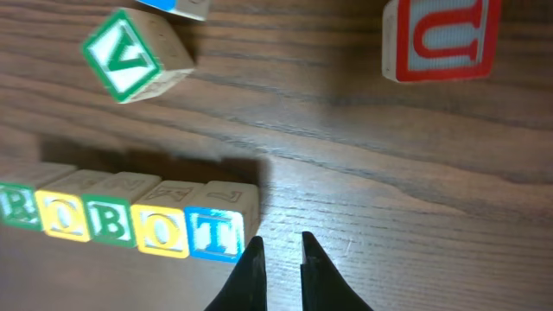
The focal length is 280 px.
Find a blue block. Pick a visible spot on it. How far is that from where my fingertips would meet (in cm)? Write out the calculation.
Where the fingertips would meet: pixel (273, 257), depth ~ 9.5 cm
Blue block: pixel (213, 225), depth ~ 13.3 cm
Ahead = object depth - fingertip depth = 13.3 - 9.5 = 3.8 cm
Right of the fingertips ~ -2.8 cm
Down from the fingertips ~ -0.1 cm
Straight-line distance = sqrt(ahead**2 + right**2 + down**2) = sqrt(3.8**2 + (-2.8)**2 + (-0.1)**2) = 4.7 cm
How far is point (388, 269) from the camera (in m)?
0.158
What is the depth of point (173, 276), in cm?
19.5
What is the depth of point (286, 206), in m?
0.158
